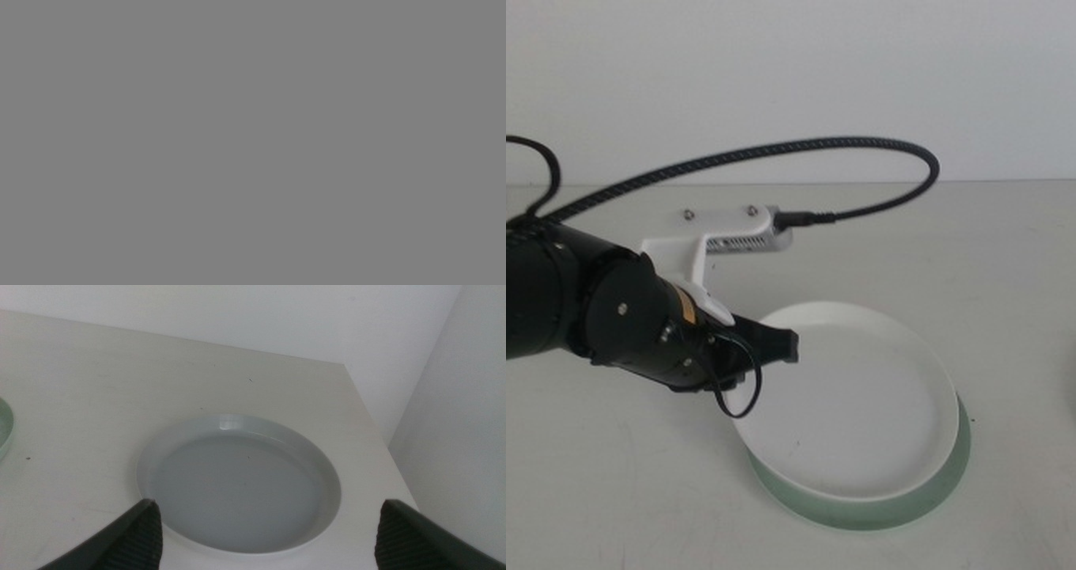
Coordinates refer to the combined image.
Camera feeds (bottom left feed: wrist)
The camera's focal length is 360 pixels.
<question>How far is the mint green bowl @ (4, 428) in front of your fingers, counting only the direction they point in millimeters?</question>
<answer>228 mm.</answer>
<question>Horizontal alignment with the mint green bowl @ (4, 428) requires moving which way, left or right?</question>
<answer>Left.</answer>
